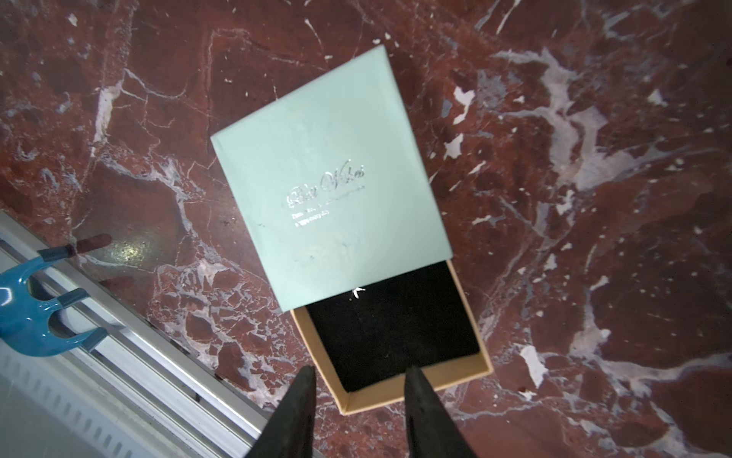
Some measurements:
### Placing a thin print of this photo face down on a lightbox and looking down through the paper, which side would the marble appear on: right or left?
left

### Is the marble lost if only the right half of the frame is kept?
no

